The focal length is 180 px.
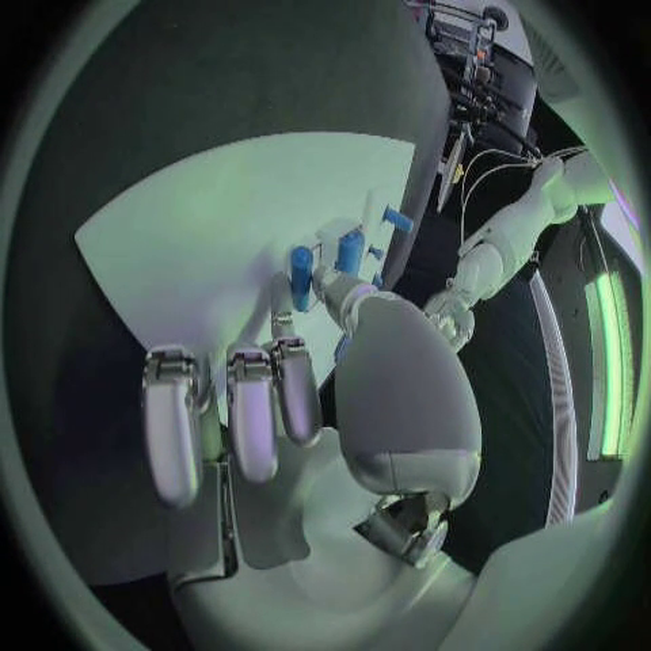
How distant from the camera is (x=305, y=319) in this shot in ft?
0.688

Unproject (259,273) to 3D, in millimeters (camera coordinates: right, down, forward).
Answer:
(-43, -28, 122)

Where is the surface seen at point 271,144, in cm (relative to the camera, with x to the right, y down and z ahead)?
(-2.8, -8.1, 8.2)

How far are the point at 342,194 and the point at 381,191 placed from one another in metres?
0.096

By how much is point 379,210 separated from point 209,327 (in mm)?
233

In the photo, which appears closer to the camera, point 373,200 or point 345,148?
point 345,148

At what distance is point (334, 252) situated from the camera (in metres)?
0.154

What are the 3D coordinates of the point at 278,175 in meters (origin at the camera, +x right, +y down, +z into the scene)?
(-0.026, -0.072, 0.096)

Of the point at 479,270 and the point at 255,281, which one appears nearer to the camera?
the point at 255,281

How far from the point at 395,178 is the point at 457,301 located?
22.9 cm

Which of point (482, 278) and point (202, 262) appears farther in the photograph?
point (482, 278)

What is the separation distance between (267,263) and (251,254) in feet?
0.053

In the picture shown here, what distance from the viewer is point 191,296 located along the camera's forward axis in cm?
8.7

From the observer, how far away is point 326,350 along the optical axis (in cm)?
33.1

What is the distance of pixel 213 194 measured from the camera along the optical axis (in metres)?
0.073

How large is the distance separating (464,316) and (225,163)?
15.94 inches

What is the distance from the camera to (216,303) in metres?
0.102

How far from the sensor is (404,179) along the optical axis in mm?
262

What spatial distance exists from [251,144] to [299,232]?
0.212 feet

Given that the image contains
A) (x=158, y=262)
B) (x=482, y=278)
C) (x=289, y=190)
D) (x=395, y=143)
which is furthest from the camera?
(x=482, y=278)

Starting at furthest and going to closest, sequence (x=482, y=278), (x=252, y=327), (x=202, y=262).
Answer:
(x=482, y=278), (x=252, y=327), (x=202, y=262)

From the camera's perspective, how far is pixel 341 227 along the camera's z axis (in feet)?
0.515

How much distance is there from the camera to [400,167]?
8.93 inches
